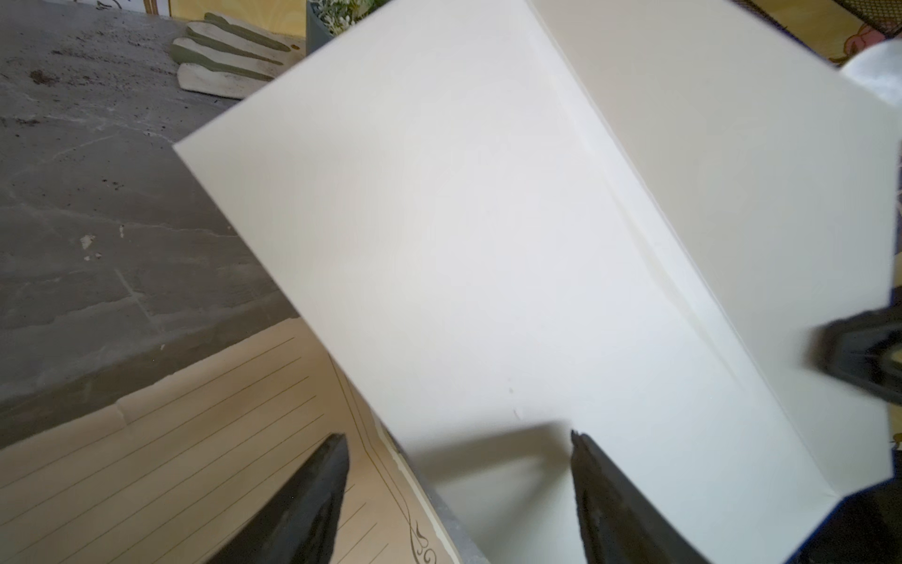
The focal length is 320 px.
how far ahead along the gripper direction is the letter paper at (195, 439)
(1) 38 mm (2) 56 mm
(1)
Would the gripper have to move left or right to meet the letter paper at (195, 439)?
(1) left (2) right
(1)
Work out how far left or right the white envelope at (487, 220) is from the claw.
right by 10 mm
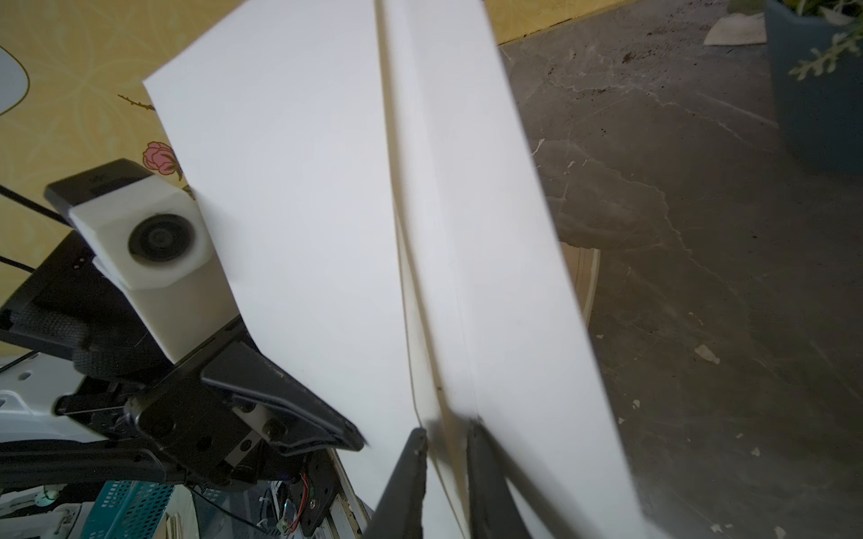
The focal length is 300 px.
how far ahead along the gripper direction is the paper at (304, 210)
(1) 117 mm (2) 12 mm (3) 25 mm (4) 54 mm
(3)
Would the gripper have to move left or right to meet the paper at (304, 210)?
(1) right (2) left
(2)
